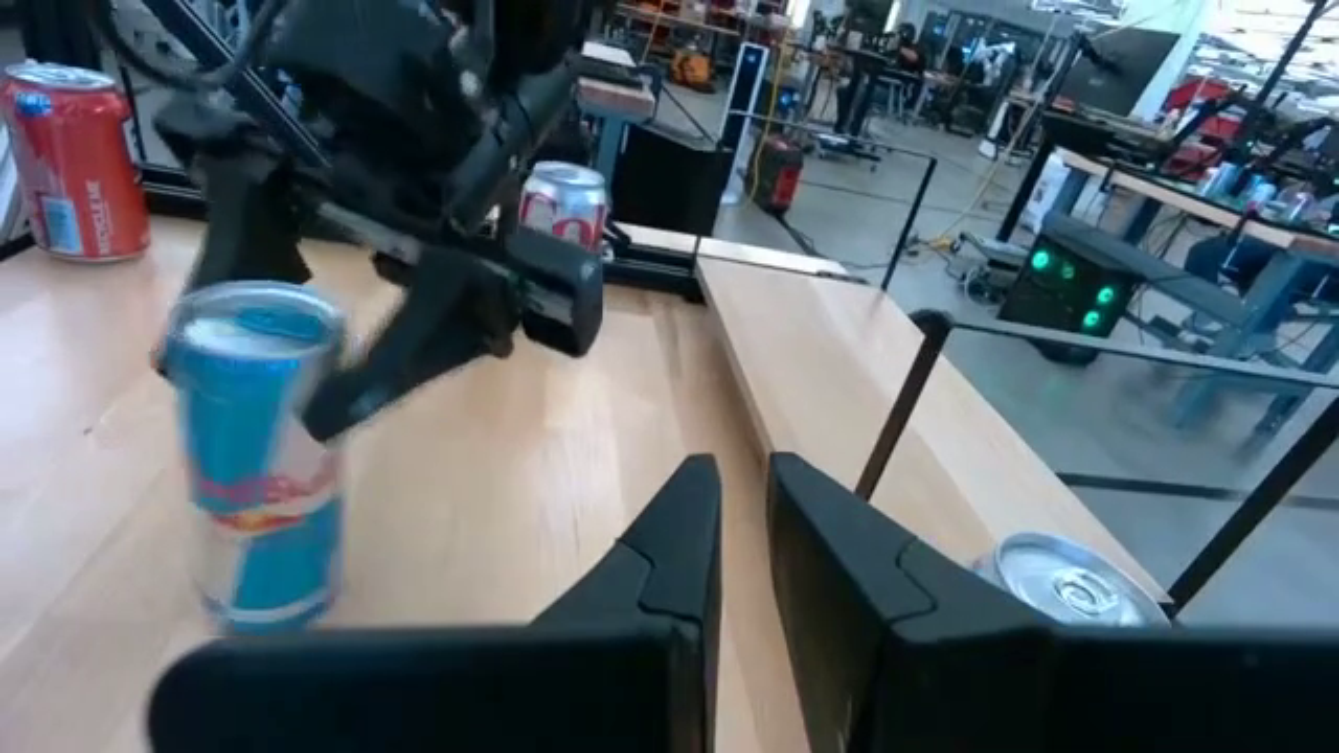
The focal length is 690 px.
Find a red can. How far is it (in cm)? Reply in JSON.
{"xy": [76, 155], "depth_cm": 44.8}
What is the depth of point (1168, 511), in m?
2.18
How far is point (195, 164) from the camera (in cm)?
25.2
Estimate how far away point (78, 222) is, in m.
0.47
